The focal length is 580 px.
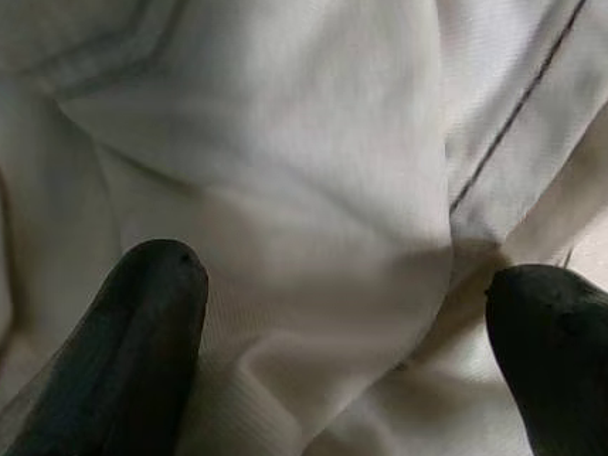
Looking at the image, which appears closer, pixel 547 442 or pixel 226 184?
pixel 547 442

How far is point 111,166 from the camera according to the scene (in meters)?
0.12

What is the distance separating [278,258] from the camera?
11.0cm

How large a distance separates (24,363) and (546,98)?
0.11 meters

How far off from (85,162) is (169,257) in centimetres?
5.1

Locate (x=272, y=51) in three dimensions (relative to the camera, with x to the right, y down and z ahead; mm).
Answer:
(-5, -28, 90)

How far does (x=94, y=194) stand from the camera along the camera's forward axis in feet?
0.41

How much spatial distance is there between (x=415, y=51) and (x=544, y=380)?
52 millimetres

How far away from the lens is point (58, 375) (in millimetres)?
64

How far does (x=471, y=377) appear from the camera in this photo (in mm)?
108

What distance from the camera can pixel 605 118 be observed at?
4.07 inches

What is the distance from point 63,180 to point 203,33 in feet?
0.18

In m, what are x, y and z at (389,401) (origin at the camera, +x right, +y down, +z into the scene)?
(0.015, 0.031, 0.104)

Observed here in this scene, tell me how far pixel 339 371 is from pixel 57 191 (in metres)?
0.07

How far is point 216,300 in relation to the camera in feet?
0.35

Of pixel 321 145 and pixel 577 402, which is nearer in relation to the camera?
pixel 577 402

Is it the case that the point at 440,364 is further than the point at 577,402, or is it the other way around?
the point at 440,364

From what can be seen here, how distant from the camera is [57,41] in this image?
10.1 centimetres

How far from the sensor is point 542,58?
0.292 ft

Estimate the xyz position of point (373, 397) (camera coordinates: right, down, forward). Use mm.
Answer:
(13, 31, 105)
